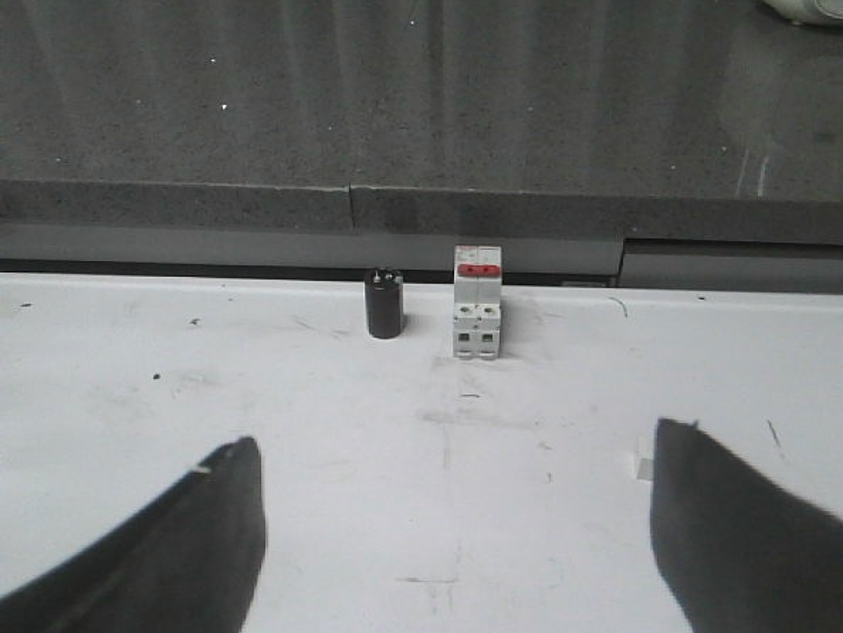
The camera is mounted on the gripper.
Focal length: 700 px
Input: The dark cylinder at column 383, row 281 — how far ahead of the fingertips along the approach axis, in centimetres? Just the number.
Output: 40.5
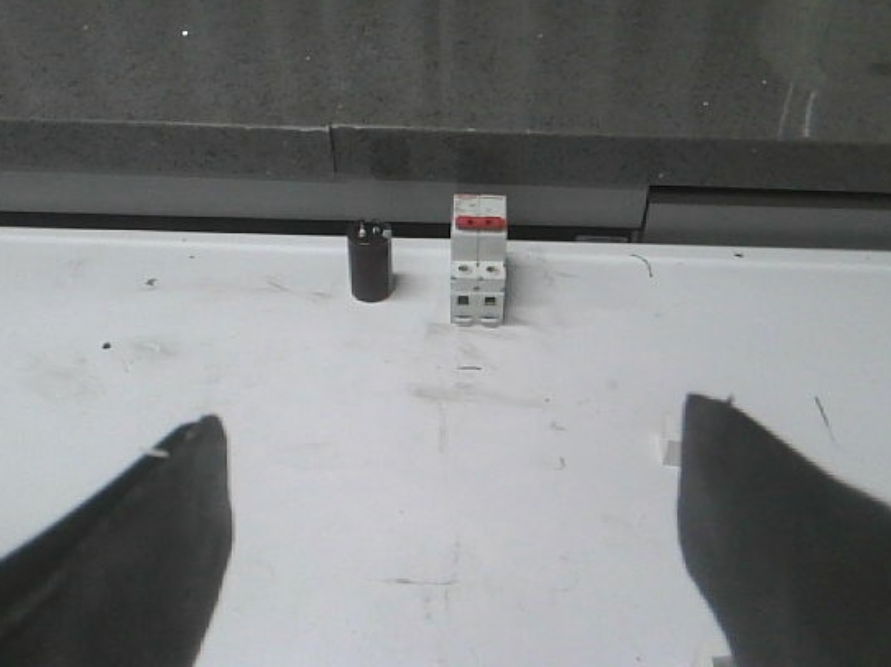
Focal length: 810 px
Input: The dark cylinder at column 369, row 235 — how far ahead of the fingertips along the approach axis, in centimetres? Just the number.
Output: 40.5
